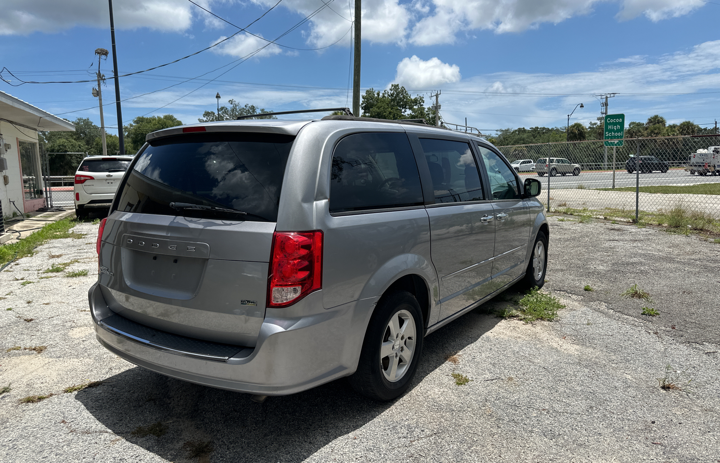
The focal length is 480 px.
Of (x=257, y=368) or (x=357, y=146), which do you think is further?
(x=357, y=146)

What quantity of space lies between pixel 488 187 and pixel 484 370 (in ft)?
5.42

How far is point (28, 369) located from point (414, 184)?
3245 millimetres

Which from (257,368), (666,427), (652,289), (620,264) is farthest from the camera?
(620,264)

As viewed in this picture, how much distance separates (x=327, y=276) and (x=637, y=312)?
4010 mm

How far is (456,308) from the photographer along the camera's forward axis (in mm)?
3867

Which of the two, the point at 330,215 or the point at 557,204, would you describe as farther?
the point at 557,204

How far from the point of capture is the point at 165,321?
2.73 metres

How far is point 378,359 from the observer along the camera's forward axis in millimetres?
2902

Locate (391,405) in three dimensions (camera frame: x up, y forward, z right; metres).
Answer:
(-1.14, 3.13, 0.21)

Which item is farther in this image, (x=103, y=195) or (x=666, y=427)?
(x=103, y=195)

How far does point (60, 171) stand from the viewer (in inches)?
2379

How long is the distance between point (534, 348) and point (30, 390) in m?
3.87

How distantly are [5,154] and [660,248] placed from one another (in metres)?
16.9

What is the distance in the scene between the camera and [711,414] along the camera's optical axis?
3004mm

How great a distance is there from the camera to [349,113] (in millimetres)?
3461

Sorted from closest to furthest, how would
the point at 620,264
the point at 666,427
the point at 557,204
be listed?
the point at 666,427 → the point at 620,264 → the point at 557,204

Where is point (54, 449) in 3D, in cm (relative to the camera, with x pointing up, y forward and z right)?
(-120, 263, -168)

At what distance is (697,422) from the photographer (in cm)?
292

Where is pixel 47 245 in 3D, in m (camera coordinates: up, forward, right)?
(-0.27, 9.20, -5.99)

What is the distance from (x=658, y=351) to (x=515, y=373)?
1.40 metres

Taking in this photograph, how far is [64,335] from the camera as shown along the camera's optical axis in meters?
4.39

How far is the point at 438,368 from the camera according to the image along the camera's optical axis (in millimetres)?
3701
